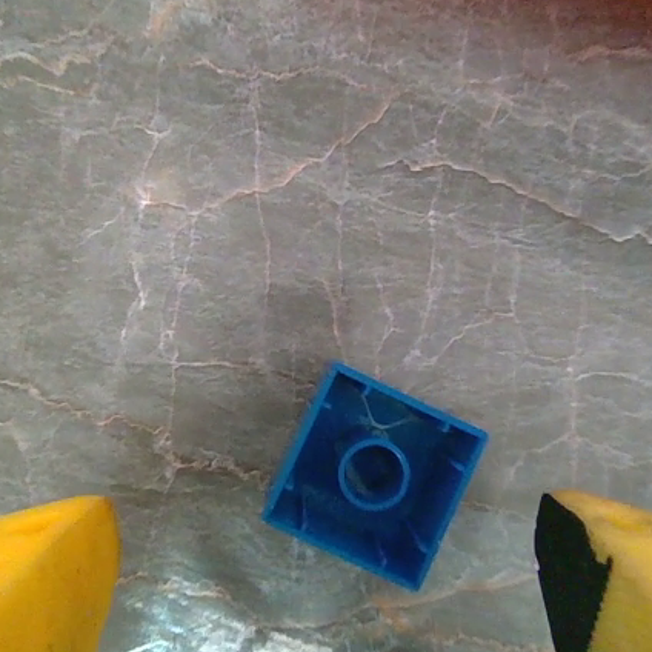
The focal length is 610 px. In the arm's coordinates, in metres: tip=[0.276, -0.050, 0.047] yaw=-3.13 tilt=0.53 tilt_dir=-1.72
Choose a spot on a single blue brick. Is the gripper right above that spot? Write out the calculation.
Single blue brick: at (375, 472)
Where the gripper would land: (308, 482)
Error right in the picture: about 0.013 m
Error up in the picture: about 0.002 m
Picture right, in the arm's axes = (cos(yaw), sin(yaw)) = (cos(-3.13), sin(-3.13)) = (-1.000, -0.012)
Picture up, in the arm's axes = (-sin(yaw), cos(yaw)) = (0.012, -1.000)
Move = error right * picture right + error up * picture up = 0.013 * (-1.000, -0.012) + 0.002 * (0.012, -1.000) = (-0.013, -0.002) m
New position = tip + move = (0.276, -0.050) + (-0.013, -0.002) = (0.263, -0.052) m
Length of the move = sqrt((-0.013)^2 + (-0.002)^2) = 0.013 m
Lined up (within 0.02 m)? 0.013 < 0.02, so yes
